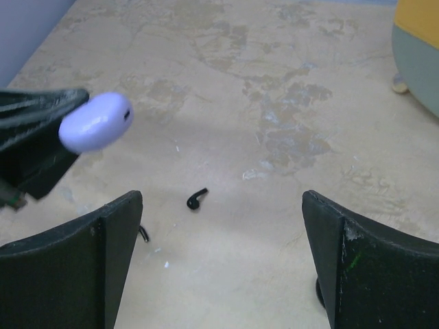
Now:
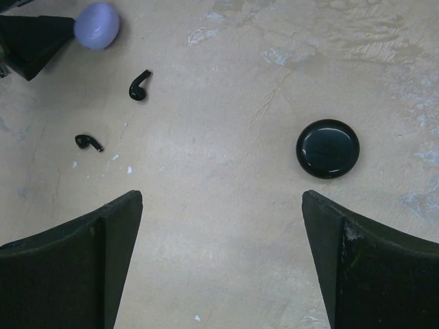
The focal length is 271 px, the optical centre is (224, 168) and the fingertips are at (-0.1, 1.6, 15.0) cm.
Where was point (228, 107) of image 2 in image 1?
[264, 233]
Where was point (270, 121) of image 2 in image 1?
[296, 254]
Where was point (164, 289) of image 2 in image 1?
out of view
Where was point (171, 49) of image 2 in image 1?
[228, 178]
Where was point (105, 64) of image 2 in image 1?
[173, 174]
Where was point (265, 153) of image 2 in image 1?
[288, 280]
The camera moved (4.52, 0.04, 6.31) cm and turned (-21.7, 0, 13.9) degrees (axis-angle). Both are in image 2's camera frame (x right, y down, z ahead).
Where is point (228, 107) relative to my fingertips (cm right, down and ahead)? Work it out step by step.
Same point in image 1: (264, 233)
Lens distortion: small
With the camera's turn undone = (264, 233) rotated by (21.7, 0, -13.9) degrees = (265, 118)
Parallax in x = 265 - 228 = 37 px
Pixels from centre = 265 - 224 = 41 px
Depth = (focal length * move right - pixels from centre * move ahead) / parallax = (271 * 4.52 - 41 * 6.31) / 37 = (1224.92 - 258.71) / 37 = 966.21 / 37 = 26.1 cm
Right of the camera = (x - centre x) * depth / focal length = (228 - 224) * 26.1 / 271 = 0.4 cm
Down from the camera = (y - centre y) * depth / focal length = (107 - 168) * 26.1 / 271 = -5.9 cm
From the fingertips = (right, down, depth) - fingertips = (0.4, -5.9, 26.1) - (-0.1, 1.6, 15.0) = (0.5, -7.5, 11.1) cm
Between the fingers? no
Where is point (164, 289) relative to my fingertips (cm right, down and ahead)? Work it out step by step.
Same point in image 1: out of view, so can't triangulate
Depth ≈ 27.5 cm
Right of the camera ≈ -6.1 cm
Down from the camera ≈ 12.5 cm
From the fingertips = (right, down, depth) - fingertips = (-6.1, 12.5, 27.5) - (-0.1, 1.6, 15.0) = (-6.0, 10.9, 12.5) cm
Between the fingers? no
